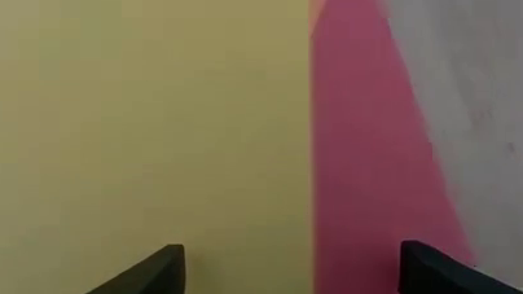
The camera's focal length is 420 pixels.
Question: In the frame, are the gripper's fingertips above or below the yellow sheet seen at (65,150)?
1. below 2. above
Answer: 1. below

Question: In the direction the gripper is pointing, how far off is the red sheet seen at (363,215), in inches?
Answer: 0.5 in.

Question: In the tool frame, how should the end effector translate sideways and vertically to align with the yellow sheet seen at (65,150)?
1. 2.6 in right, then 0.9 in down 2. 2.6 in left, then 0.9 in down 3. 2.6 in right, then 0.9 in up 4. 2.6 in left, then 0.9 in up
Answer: 4. 2.6 in left, then 0.9 in up

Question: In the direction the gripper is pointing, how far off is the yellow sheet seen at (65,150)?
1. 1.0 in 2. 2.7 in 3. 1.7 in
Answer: 1. 1.0 in

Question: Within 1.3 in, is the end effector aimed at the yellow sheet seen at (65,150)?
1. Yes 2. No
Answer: 2. No

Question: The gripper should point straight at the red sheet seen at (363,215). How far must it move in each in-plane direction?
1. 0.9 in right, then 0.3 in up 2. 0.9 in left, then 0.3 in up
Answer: 1. 0.9 in right, then 0.3 in up

